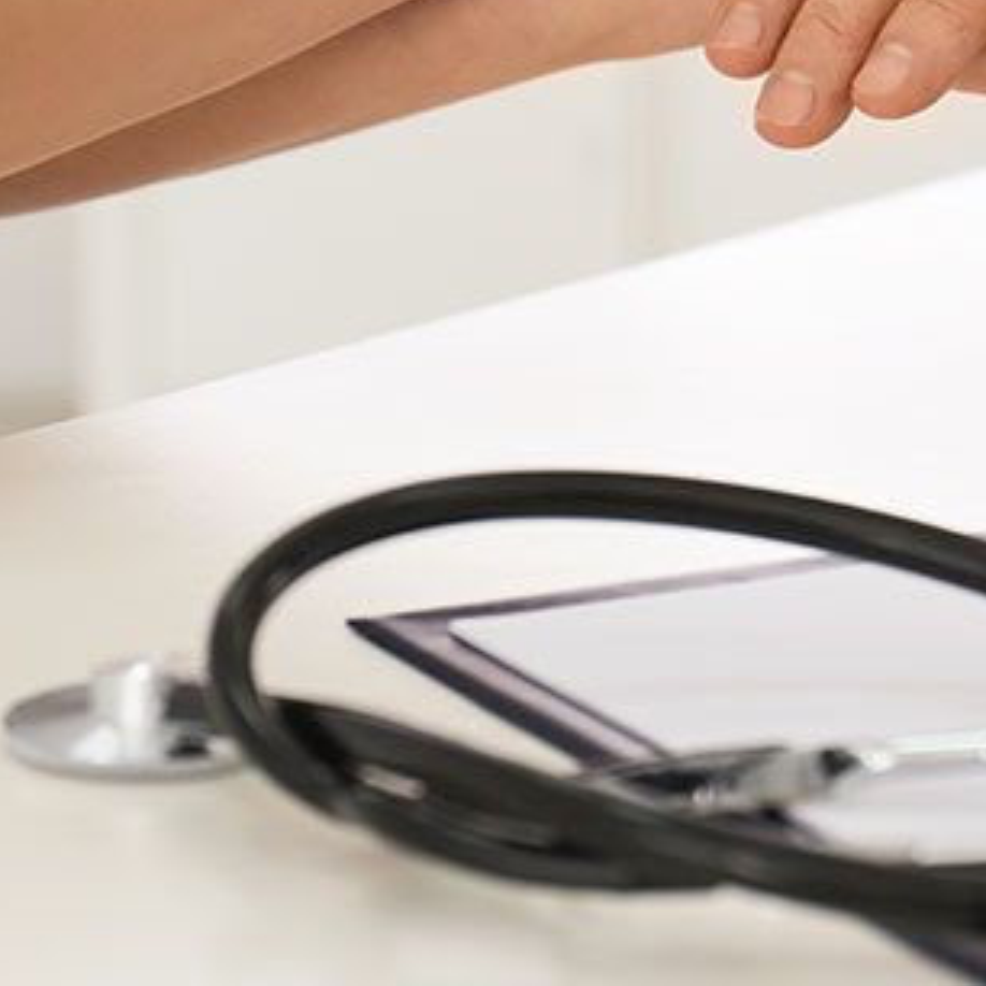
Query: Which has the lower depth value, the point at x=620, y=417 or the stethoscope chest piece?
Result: The stethoscope chest piece.
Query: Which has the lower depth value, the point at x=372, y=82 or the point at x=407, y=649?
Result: The point at x=407, y=649.
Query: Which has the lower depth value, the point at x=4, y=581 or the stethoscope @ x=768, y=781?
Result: The stethoscope @ x=768, y=781.
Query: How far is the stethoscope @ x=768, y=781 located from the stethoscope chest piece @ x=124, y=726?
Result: Around 5.7 inches.
